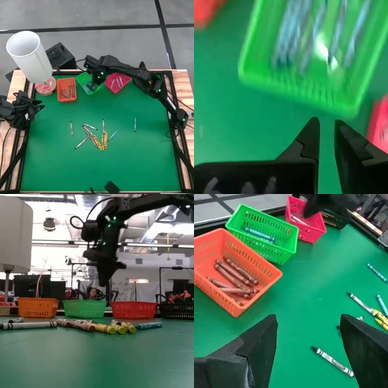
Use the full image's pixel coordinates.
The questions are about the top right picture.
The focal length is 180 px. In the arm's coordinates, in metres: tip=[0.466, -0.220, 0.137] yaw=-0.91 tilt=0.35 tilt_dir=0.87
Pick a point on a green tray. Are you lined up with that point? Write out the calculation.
Green tray: at (319, 48)
Going straight down, the gripper lands at: (325, 111)
Error right in the image: about -0.007 m
Error up in the image: about 0.073 m
Image right, in the arm's axes = (cos(yaw), sin(yaw)) = (cos(-0.91), sin(-0.91)) = (0.614, -0.790)
Image up, in the arm's axes = (-sin(yaw), cos(yaw)) = (0.790, 0.614)
Move = error right * image right + error up * image up = -0.007 * (0.614, -0.790) + 0.073 * (0.790, 0.614) = (0.053, 0.050) m
New position = tip + move = (0.466, -0.220) + (0.053, 0.050) = (0.519, -0.170) m
Length of the move = sqrt(0.053^2 + 0.050^2) = 0.073 m
Lined up (within 0.02 m)? 0.073 >= 0.02, so no
